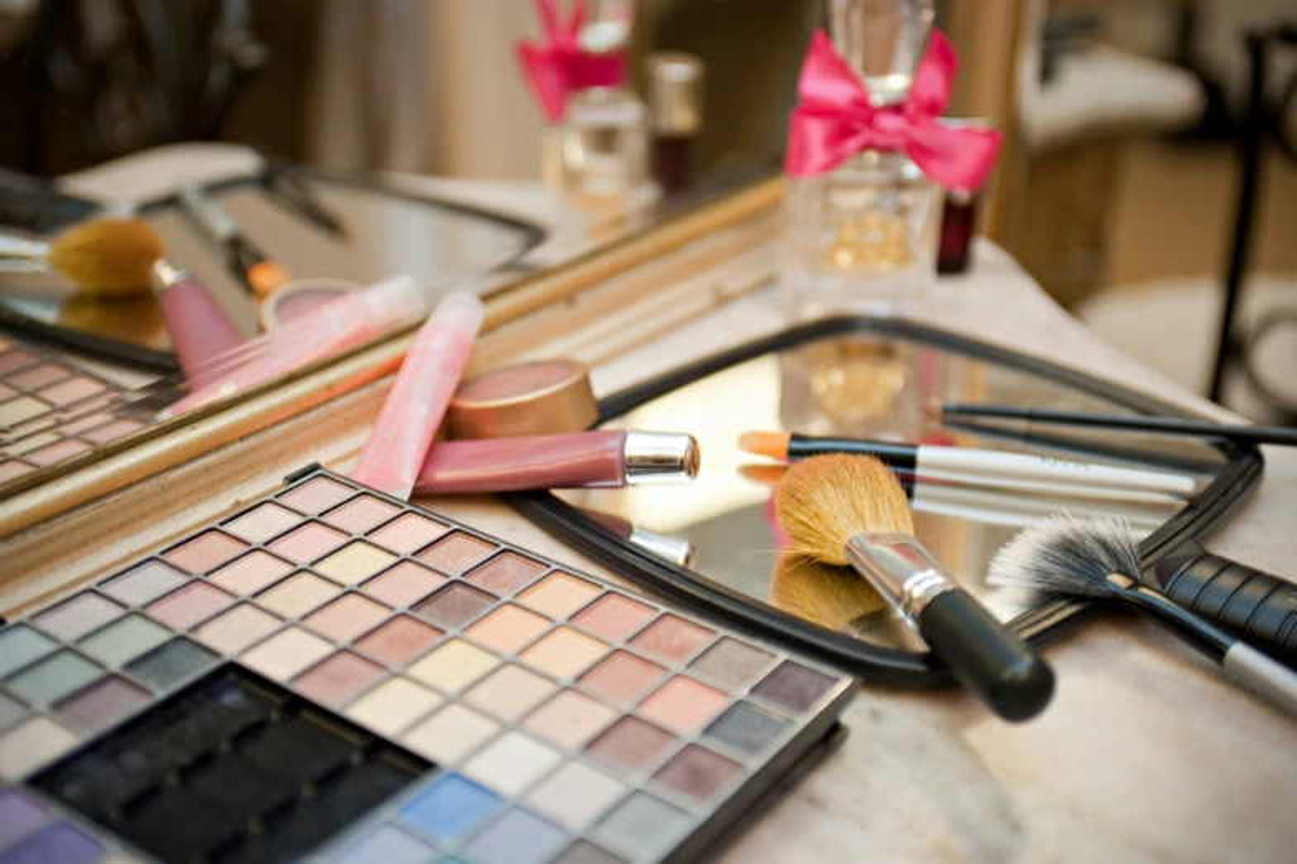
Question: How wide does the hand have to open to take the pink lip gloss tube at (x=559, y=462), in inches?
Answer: around 0.6 inches

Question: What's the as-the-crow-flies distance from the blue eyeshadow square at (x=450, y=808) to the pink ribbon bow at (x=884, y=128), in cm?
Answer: around 35.9 centimetres

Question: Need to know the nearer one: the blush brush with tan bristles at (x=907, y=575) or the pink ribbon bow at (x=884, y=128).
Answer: the blush brush with tan bristles

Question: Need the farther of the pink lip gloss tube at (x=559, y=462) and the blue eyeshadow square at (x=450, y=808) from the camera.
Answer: the pink lip gloss tube

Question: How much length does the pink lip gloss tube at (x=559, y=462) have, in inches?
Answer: around 3.4 inches

